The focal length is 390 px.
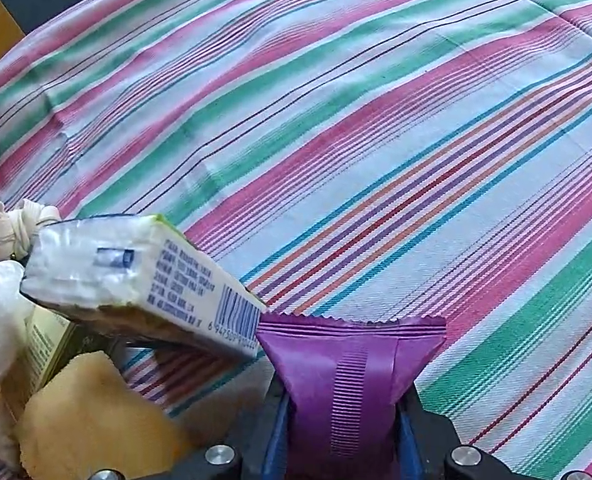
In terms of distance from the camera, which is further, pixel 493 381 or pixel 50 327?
pixel 50 327

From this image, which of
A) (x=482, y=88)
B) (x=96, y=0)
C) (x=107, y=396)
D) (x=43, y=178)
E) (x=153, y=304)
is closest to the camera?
(x=153, y=304)

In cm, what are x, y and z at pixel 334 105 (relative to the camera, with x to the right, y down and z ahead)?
(1.8, -6.8, 18.7)

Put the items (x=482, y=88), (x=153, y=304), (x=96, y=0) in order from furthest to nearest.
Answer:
(x=96, y=0)
(x=482, y=88)
(x=153, y=304)

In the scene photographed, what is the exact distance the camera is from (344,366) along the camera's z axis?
0.099 m

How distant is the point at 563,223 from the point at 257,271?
0.129 metres

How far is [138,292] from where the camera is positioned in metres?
0.081

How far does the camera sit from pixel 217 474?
0.069 metres

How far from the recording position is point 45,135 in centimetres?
25.2

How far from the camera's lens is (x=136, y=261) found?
0.274 feet

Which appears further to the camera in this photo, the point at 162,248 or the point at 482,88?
the point at 482,88

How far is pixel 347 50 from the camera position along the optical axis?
20.7cm

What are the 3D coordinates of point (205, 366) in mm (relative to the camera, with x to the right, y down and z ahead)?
(-37, 49, 145)

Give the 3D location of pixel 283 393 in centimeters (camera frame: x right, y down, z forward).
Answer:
(-0.4, 4.3, 10.2)

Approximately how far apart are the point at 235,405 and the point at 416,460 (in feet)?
0.266

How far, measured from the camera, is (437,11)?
0.689ft

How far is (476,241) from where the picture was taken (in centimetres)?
13.9

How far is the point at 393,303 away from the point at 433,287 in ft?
0.053

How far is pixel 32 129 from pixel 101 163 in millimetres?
109

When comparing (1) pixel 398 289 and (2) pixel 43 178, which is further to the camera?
(2) pixel 43 178

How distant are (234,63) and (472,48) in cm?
14.2

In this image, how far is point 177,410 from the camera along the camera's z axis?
14.0 cm

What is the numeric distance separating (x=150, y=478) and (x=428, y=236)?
0.126m
